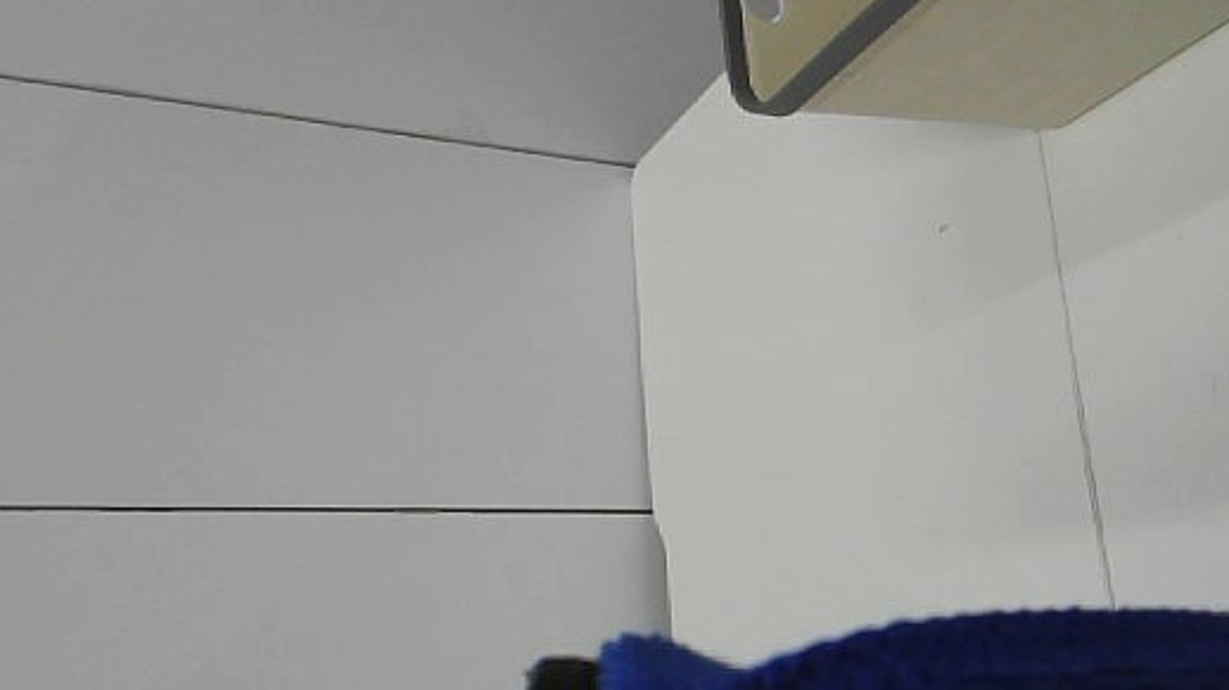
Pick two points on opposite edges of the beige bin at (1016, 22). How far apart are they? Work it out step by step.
Physical size ~ 26.1 cm
Opposite edges: (724, 22), (1223, 22)
Size in the image = 1223 - 724 = 499 px
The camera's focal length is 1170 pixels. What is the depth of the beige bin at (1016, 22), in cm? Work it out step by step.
Depth = focal length * physical size / size in the image = 1170 * 26.1 / 499 = 61.2 cm
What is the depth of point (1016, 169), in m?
0.77
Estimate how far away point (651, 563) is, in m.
1.18
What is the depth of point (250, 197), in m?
1.09
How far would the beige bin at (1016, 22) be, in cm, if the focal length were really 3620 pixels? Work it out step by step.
Depth = focal length * physical size / size in the image = 3620 * 26.1 / 499 = 189.3 cm
